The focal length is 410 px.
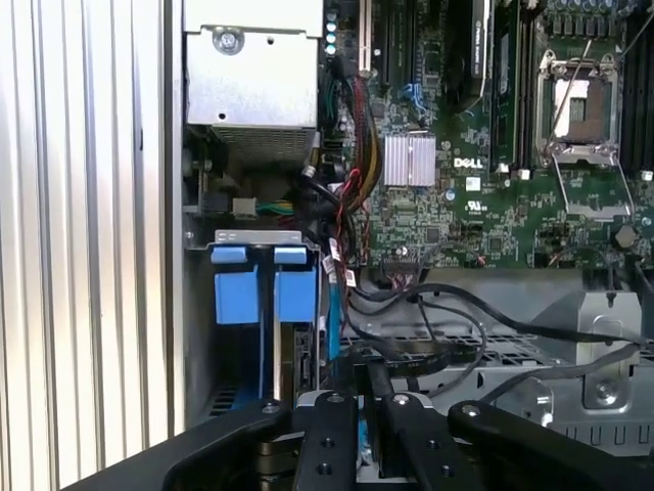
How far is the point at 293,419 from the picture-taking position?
0.102 meters

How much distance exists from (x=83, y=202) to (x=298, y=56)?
0.252 metres

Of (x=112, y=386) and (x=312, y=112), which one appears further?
(x=112, y=386)

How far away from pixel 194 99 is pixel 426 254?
9.07 inches

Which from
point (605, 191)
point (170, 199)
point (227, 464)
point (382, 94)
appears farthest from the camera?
point (605, 191)

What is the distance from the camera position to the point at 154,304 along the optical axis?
1.169 ft

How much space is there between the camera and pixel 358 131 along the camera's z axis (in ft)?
0.909

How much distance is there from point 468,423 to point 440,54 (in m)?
0.336

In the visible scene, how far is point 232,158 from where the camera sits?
253mm

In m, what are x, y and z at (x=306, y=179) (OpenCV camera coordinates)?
(-0.014, -0.048, 0.272)

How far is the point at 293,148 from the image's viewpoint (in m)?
0.248

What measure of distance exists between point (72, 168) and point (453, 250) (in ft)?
1.108

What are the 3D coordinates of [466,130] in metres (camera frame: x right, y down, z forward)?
(0.123, -0.105, 0.353)

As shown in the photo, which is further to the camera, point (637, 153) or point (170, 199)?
point (637, 153)

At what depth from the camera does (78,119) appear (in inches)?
13.46

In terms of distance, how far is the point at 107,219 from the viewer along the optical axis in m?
0.349

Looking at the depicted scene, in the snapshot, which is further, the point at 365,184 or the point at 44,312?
the point at 44,312

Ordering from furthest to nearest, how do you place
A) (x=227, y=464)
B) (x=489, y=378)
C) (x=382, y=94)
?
(x=382, y=94), (x=489, y=378), (x=227, y=464)

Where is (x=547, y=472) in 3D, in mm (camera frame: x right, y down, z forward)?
(43, 43, 78)

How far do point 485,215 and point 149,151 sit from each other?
0.301 m

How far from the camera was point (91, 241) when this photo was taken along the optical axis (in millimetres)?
348

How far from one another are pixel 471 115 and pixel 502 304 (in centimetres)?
17.5

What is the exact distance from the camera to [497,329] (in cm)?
36.5
